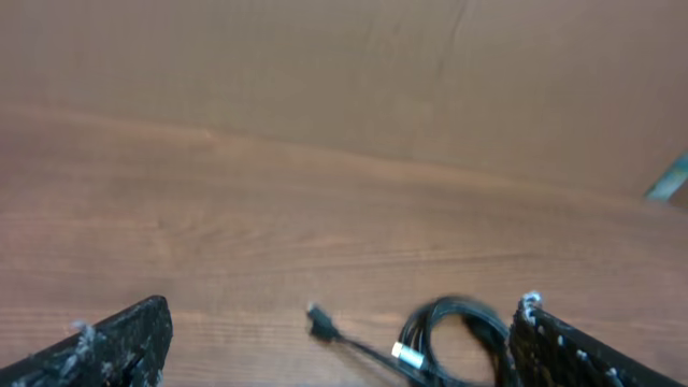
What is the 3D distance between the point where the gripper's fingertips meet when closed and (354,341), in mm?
265

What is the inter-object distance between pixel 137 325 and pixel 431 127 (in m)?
0.67

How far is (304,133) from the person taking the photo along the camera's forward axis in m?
0.65

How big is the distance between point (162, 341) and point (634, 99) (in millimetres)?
941

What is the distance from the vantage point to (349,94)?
0.62 m

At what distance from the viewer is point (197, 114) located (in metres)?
0.60

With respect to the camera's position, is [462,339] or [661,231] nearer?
[462,339]

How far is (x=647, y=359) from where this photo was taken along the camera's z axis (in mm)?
418

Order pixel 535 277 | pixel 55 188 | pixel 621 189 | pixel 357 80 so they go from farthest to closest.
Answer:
pixel 621 189 > pixel 357 80 > pixel 535 277 > pixel 55 188

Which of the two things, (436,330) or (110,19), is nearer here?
(436,330)

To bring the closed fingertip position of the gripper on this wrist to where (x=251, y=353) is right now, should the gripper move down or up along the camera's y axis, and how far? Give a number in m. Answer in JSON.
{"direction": "down", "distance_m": 0.106}

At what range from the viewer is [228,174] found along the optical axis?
0.52m

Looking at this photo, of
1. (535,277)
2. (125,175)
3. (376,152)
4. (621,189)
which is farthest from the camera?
(621,189)

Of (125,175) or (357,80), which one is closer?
(125,175)

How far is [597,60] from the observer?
0.66 meters

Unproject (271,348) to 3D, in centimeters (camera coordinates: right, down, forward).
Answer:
(-6.7, 13.9, 31.4)

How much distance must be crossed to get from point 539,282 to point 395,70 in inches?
16.07

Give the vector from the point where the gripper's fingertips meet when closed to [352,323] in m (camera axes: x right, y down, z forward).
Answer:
(0.008, 0.098, 0.262)

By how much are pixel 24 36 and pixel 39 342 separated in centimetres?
47.1

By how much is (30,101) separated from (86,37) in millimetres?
146

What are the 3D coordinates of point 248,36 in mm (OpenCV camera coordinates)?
(-151, -249, 546)

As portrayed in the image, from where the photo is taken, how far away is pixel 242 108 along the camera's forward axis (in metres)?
0.61

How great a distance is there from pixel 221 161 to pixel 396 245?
295 millimetres

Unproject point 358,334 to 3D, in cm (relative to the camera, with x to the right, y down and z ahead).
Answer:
(1.3, 14.0, 34.8)

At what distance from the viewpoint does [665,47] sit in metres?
0.67

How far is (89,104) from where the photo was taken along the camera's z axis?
564 millimetres

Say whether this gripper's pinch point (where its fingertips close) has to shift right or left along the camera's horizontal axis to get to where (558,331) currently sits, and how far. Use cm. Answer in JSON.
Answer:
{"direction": "right", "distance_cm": 4.7}
